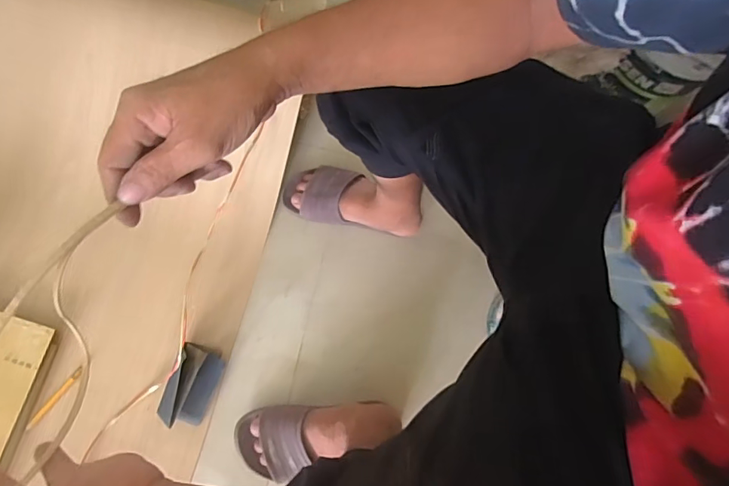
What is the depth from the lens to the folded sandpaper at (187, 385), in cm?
70.3
